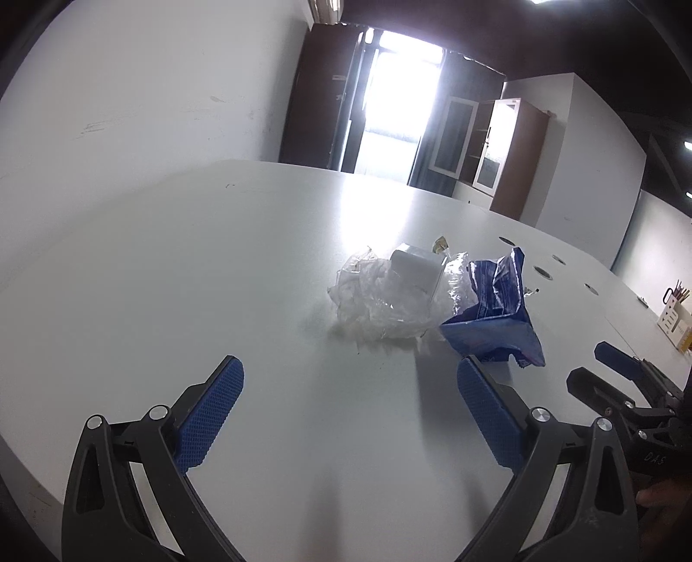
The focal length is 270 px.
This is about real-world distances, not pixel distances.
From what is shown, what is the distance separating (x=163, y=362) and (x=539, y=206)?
8.923 feet

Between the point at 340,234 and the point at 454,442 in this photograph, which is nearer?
the point at 454,442

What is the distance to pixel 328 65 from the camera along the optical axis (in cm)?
166.0

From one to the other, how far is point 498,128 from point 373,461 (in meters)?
2.944

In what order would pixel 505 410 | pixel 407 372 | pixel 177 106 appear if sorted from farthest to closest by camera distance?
pixel 177 106, pixel 407 372, pixel 505 410

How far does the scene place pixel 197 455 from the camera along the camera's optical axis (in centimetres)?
6.4

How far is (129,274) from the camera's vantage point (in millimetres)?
238

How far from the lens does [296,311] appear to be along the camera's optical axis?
25.8 cm

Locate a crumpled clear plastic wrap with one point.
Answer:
[380, 302]

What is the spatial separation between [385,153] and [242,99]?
251.2 centimetres

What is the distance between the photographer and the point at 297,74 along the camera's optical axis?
5.576ft

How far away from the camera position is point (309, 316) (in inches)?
10.01

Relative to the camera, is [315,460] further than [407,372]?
No

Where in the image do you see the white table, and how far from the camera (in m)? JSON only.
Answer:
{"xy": [173, 281], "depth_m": 0.249}

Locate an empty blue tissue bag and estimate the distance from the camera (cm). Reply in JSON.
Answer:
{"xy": [493, 320], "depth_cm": 18.6}

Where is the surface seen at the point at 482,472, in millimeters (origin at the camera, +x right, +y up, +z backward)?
(97, -135, -139)

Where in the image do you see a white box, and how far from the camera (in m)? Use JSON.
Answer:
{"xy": [415, 270], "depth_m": 0.273}

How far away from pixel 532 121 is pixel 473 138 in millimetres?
855

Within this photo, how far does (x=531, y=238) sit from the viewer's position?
35.27 inches

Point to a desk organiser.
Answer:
[672,315]

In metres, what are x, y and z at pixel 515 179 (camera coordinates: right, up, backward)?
(1.570, 1.006, -2.004)

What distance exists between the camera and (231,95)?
0.872 metres
